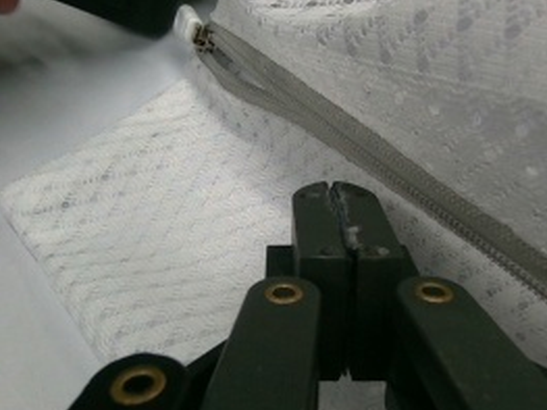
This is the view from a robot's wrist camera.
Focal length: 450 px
Check whether the distance from the camera to the surface at (342, 142) is below 20 centimetres.
A. Yes
B. No
A
Tell me how far into the scene the surface at (146, 269) sits, measured from the camera.
A. 43.0 centimetres
B. 6.8 centimetres
C. 23.2 centimetres
D. 12.5 centimetres
D
What distance separates the surface at (198, 327) from the camera?
A. 9.7 centimetres
B. 25.8 centimetres
C. 15.8 centimetres
D. 6.0 centimetres
A
